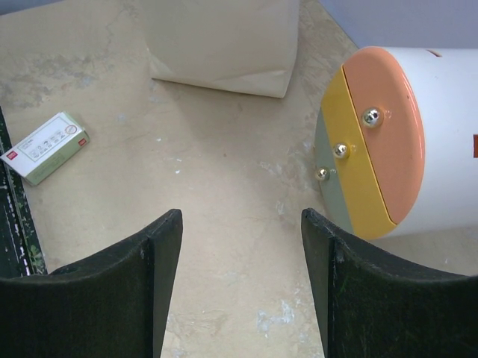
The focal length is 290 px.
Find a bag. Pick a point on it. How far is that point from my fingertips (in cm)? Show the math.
Where the fingertips would meet: at (241, 214), depth ≈ 15.0 cm
Bag: at (224, 37), depth ≈ 44.1 cm
Forward = object depth - fingertip depth = 44.1 - 15.0 = 29.1 cm
Right of the fingertips ≈ -2.8 cm
Down from the fingertips ≈ -23.6 cm
Straight-line distance = sqrt(forward^2 + right^2 + down^2) = sqrt(29.1^2 + (-2.8)^2 + (-23.6)^2) = 37.6 cm
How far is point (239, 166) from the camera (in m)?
0.510
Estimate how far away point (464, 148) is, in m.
0.270
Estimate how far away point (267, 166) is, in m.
0.514
